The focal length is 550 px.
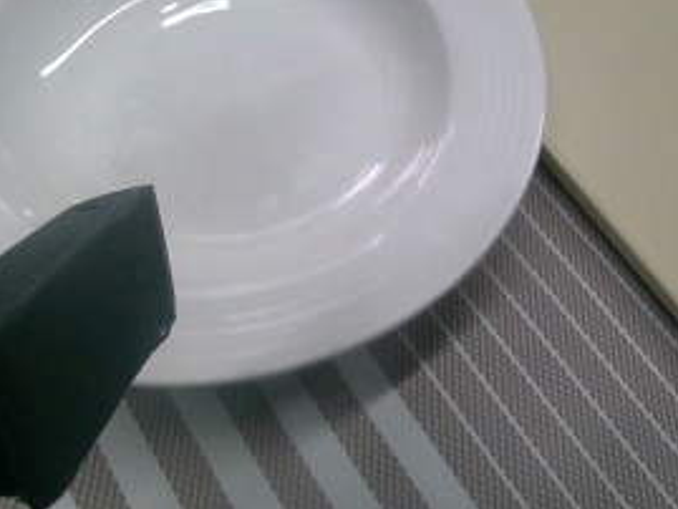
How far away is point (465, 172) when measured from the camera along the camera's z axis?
169 mm

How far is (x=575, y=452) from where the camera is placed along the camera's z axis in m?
0.163

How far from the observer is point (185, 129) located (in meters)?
0.201

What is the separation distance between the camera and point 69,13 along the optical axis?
21.1 cm

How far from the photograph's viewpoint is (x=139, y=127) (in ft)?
0.661

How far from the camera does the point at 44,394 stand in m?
0.067

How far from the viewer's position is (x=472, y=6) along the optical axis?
0.193 metres

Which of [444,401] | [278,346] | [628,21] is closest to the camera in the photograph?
[278,346]

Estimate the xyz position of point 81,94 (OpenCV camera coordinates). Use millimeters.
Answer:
(-90, -57, 205)

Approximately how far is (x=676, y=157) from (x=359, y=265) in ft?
0.460

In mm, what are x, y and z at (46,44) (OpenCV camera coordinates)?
(-102, -75, 207)

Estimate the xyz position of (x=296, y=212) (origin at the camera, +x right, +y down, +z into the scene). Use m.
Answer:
(-0.014, -0.014, 0.188)

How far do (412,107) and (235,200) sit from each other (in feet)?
0.231

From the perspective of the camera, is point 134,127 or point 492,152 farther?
point 134,127

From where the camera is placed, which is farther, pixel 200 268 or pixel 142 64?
pixel 142 64

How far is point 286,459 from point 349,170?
9.7cm

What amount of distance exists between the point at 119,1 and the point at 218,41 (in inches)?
1.55

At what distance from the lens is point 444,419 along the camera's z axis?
16.7cm

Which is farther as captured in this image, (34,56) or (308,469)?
(34,56)

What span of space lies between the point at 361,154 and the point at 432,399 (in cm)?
8.8

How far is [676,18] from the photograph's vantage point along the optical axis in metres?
0.227

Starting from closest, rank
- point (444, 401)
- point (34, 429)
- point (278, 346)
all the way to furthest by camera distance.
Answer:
point (34, 429), point (278, 346), point (444, 401)
